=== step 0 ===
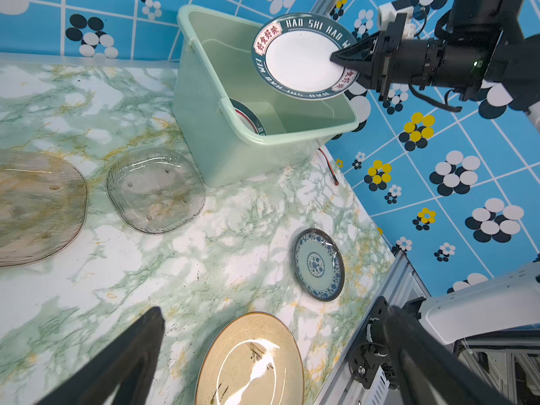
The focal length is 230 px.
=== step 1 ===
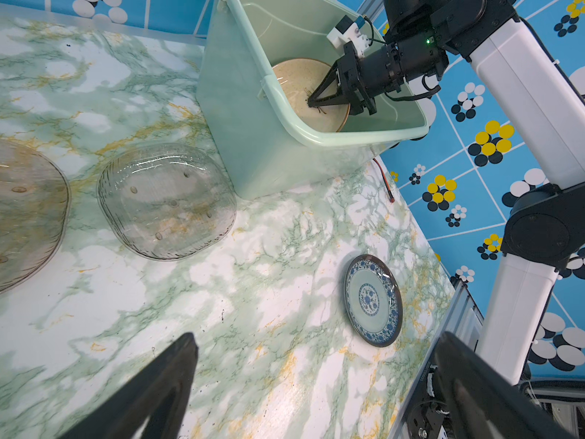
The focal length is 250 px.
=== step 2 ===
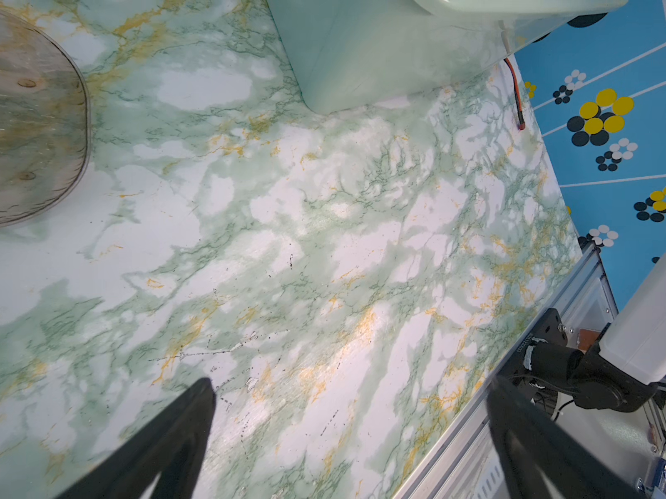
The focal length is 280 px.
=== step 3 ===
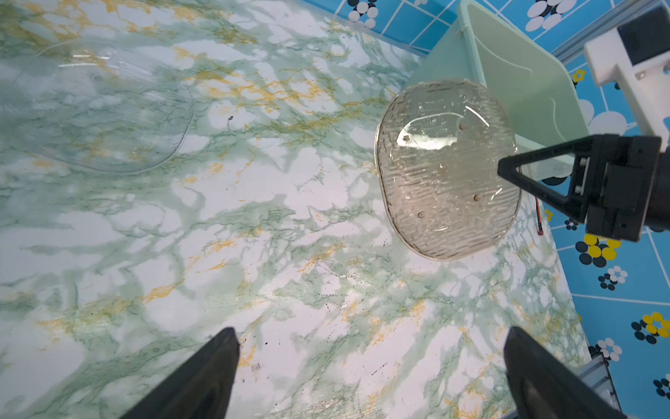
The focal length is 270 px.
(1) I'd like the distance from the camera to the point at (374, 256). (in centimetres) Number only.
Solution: 43.6
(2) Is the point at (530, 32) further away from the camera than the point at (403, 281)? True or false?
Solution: true
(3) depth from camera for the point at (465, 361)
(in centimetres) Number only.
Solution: 45.9
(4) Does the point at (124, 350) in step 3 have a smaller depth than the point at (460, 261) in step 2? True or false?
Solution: true
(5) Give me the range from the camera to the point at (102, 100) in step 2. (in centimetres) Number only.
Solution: 23.3
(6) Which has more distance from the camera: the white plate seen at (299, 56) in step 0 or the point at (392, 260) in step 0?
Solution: point at (392, 260) in step 0
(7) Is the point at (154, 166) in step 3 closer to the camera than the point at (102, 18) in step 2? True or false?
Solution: false
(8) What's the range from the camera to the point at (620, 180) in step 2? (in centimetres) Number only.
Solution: 50.4
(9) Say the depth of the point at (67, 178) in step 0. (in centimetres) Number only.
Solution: 33.7
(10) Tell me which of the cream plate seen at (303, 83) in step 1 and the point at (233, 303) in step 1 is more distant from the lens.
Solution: cream plate seen at (303, 83) in step 1
